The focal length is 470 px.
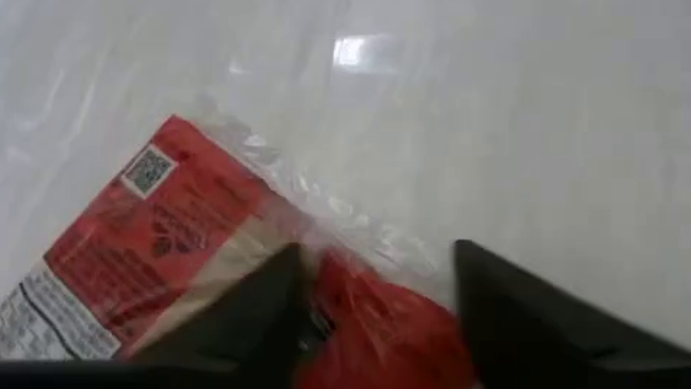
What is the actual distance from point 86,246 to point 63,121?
0.039 m

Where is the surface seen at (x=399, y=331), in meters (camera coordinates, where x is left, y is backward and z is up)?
(-0.011, -0.097, -0.028)

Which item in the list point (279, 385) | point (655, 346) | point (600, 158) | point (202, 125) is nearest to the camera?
point (655, 346)

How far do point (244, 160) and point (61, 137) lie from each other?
57 mm

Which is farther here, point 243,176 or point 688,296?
point 243,176

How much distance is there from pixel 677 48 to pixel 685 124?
0.019m

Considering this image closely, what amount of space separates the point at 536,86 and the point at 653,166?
0.030m

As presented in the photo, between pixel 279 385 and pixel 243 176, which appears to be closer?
pixel 279 385

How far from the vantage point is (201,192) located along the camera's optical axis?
0.117 m

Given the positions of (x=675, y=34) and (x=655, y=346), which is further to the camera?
(x=675, y=34)

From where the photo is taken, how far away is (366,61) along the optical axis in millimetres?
120

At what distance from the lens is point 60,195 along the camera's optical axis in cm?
12.6

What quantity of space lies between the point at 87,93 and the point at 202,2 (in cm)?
4.3

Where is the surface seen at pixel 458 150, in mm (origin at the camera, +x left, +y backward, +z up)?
(-26, -109, 10)

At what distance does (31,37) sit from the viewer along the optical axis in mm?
144

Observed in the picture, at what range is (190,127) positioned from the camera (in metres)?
0.121

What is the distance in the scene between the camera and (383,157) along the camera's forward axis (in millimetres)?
112

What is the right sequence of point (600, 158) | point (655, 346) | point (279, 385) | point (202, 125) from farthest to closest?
point (202, 125)
point (600, 158)
point (279, 385)
point (655, 346)

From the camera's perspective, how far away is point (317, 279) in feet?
0.339

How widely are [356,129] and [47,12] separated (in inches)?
4.35

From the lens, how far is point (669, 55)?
4.18 inches

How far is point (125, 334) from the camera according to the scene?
0.367 feet

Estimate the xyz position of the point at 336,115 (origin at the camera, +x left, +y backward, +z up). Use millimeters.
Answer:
(2, -118, 20)
